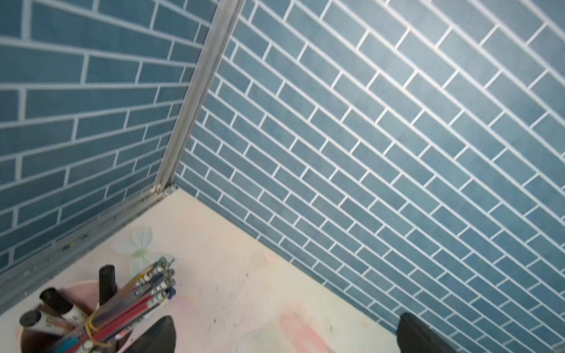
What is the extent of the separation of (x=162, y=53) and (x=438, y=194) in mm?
637

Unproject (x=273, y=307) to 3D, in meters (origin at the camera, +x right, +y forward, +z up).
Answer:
(-0.022, 0.508, -0.283)

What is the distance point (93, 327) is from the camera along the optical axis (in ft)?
0.76

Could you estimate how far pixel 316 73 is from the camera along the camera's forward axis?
19.85 inches

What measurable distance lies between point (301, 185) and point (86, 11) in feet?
1.53

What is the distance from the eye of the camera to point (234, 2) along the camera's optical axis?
1.545 ft

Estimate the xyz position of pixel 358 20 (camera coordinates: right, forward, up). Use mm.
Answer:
(149, 459, 286)

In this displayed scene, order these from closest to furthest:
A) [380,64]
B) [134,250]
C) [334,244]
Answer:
1. [134,250]
2. [380,64]
3. [334,244]

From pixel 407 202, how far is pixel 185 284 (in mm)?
531

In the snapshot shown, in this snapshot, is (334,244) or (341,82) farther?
(334,244)

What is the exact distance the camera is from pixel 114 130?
393 millimetres

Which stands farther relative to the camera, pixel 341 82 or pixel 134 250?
pixel 341 82

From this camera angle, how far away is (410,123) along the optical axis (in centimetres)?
49.7

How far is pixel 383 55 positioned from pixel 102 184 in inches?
23.69

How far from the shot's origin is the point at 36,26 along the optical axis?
0.23m

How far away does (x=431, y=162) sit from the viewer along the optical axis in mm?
513

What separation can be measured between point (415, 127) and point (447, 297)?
470mm

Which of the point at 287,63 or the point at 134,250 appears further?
the point at 287,63

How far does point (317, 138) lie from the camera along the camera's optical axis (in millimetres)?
548

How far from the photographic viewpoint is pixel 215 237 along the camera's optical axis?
57.5cm

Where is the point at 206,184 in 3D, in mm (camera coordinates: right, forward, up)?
(-214, 647, -23)

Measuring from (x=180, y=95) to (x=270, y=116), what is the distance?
8.10 inches

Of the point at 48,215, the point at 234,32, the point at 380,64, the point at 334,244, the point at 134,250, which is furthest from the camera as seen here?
the point at 334,244
